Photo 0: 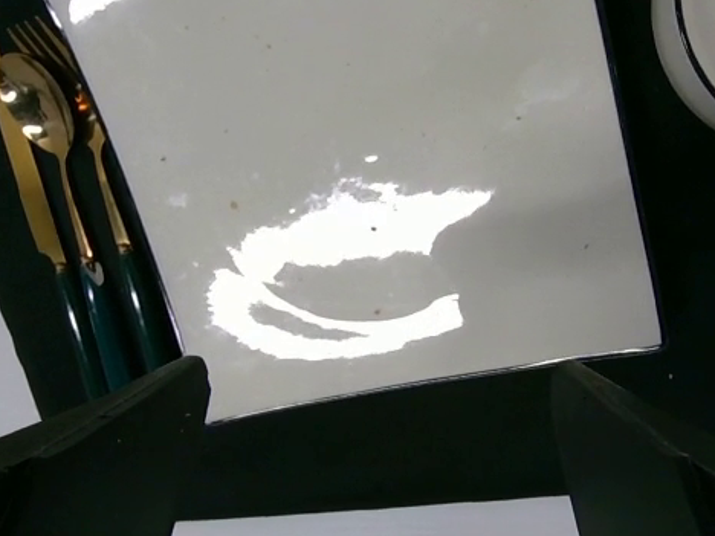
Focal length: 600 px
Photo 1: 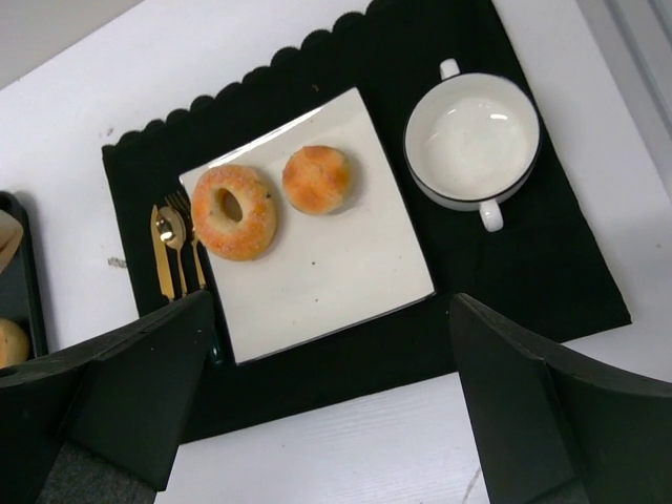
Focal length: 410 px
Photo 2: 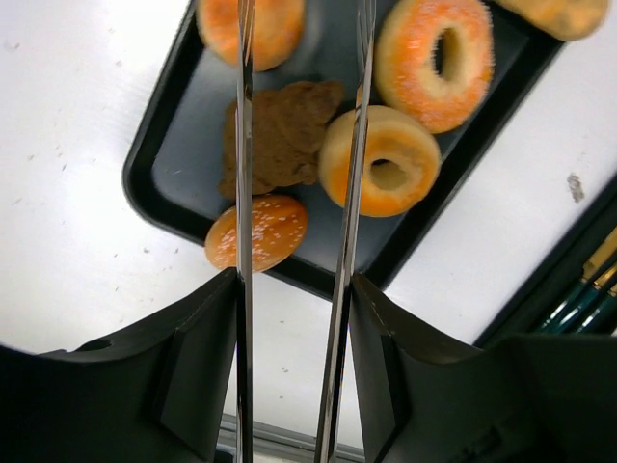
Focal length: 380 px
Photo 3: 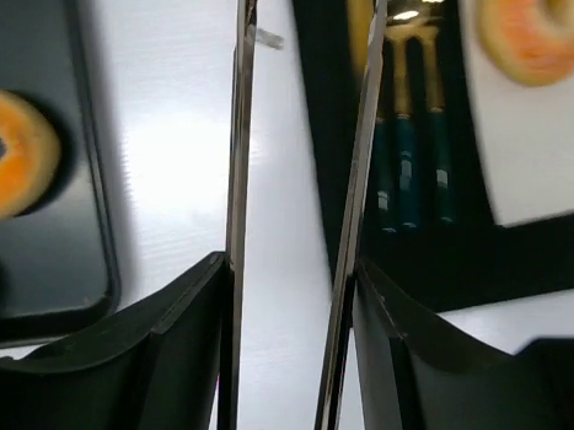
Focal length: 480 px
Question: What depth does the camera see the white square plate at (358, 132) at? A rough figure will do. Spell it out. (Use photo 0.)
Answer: Two hundred fifty millimetres.

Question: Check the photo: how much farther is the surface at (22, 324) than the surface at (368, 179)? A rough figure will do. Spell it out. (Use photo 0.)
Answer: Ninety millimetres.

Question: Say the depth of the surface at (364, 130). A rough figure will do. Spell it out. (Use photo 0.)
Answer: Two hundred forty-nine millimetres.

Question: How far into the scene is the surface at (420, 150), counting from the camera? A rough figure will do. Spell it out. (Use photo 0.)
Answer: Two hundred forty-three millimetres.

